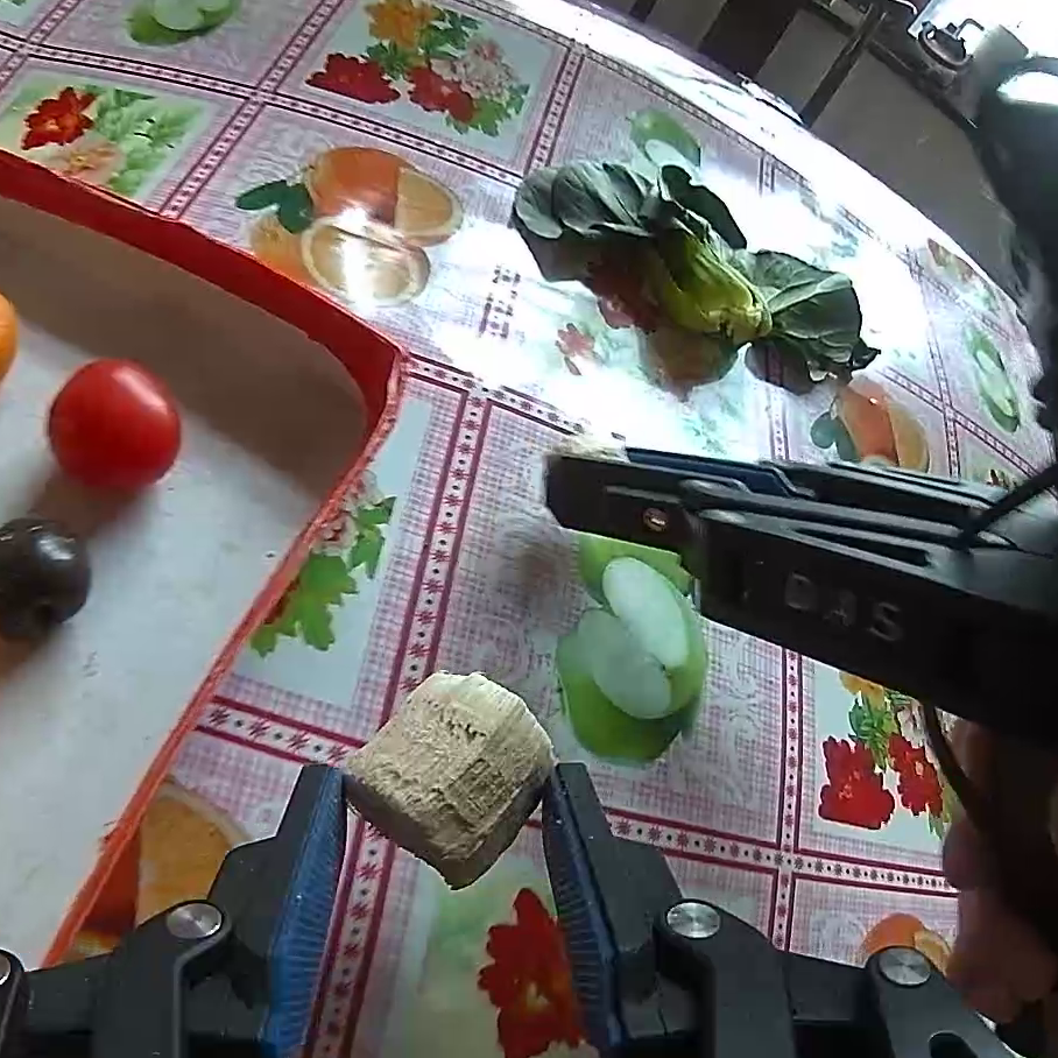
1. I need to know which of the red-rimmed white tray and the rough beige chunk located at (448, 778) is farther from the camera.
the red-rimmed white tray
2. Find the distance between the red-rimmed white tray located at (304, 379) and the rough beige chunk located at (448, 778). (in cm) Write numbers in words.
thirteen centimetres
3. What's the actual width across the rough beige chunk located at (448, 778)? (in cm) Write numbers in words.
three centimetres
